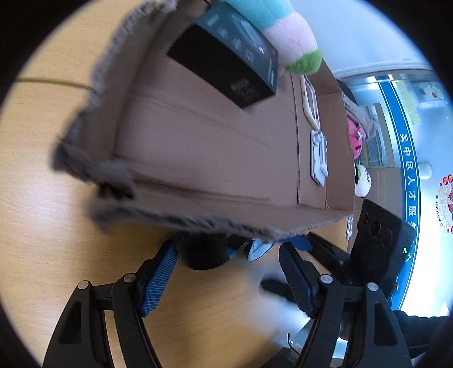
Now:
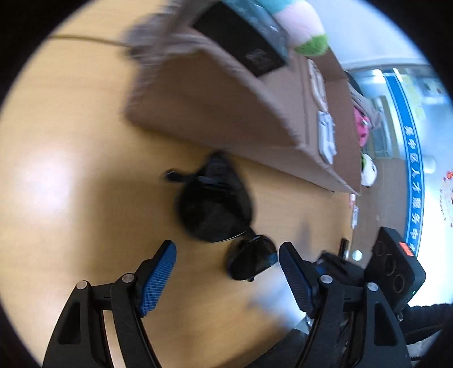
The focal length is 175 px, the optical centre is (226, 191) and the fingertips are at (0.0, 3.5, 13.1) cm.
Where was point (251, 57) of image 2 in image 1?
[234, 88]
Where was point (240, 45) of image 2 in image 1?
[222, 74]
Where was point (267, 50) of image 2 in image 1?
[252, 80]
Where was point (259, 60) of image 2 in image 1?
[243, 91]
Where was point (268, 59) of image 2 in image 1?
[254, 90]
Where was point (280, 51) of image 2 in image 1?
[268, 78]
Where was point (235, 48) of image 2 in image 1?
[216, 77]
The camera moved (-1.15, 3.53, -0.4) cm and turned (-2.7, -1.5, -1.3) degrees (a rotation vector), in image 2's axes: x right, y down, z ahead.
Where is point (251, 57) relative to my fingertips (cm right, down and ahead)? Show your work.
In image 1: (234, 88)
Lens distortion: too large to triangulate
Depth ~ 13.4 cm
Right of the camera ~ 2.5 cm
Down from the camera ~ -13.3 cm
Offset = (right, down, depth) - fingertips = (2.5, -13.3, 13.4) - (0.0, 3.5, 13.1) = (2.5, -16.8, 0.3) cm
Would the fingertips close on that exact spot? no
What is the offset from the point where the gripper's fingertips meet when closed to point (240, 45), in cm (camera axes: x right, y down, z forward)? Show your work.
In image 1: (222, 74)
Lens distortion: too large to triangulate
Depth ~ 12.2 cm
Right of the camera ~ 1.4 cm
Down from the camera ~ -14.0 cm
Offset = (right, down, depth) - fingertips = (1.4, -14.0, 12.2) - (0.0, 3.5, 13.1) = (1.4, -17.5, -0.9) cm
Would the fingertips close on that exact spot? no
